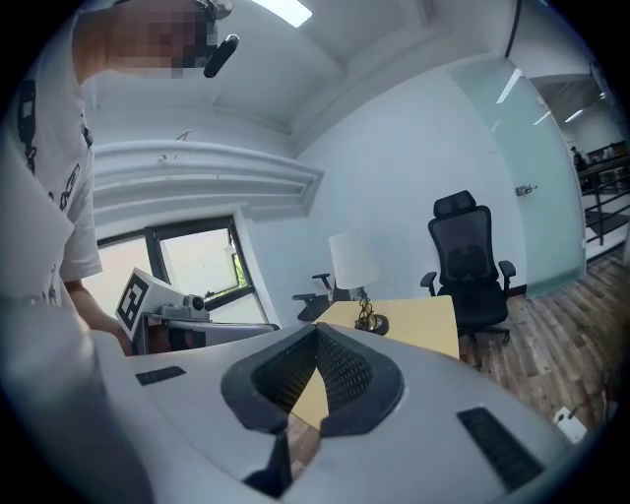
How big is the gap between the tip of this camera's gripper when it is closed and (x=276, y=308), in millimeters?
1574

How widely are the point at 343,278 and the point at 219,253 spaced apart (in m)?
1.625

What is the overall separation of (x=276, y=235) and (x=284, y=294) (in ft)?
2.298

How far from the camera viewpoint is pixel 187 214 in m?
1.146

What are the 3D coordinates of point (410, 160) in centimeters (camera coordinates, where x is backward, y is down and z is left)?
(-116.9, -87.3, -91.8)

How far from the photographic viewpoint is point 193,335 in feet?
0.327

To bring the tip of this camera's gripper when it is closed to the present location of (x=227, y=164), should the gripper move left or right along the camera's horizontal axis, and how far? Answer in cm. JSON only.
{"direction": "left", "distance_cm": 77.9}

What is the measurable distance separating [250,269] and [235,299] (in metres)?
0.382

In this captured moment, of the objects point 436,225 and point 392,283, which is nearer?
point 436,225

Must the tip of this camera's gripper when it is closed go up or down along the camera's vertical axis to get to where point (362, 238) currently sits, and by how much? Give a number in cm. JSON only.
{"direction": "up", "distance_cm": 9.2}

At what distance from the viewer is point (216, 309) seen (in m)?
1.324

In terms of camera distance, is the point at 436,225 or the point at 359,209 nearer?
the point at 436,225

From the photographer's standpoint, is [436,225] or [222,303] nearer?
[436,225]

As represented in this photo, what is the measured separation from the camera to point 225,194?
1.383 meters

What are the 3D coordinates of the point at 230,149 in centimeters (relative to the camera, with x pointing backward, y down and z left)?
(-96.1, -81.8, 68.3)

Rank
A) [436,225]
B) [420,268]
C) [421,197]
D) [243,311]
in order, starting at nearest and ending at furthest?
[436,225] < [421,197] < [420,268] < [243,311]

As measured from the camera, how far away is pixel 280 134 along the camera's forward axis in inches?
79.96

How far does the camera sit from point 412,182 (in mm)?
1216

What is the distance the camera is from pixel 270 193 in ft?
5.873

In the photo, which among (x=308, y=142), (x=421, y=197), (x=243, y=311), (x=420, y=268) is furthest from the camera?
(x=308, y=142)

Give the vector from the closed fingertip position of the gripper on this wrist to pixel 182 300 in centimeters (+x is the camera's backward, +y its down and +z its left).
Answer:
(-4.4, 1.2, 16.7)

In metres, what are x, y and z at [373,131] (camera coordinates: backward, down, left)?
(-1.303, -1.302, -0.625)

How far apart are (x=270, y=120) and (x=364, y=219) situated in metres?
2.194

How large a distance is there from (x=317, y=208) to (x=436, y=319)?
1.876 meters

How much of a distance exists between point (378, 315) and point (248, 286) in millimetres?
1507

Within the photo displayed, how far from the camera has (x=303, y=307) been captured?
1790mm

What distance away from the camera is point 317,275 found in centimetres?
194.2
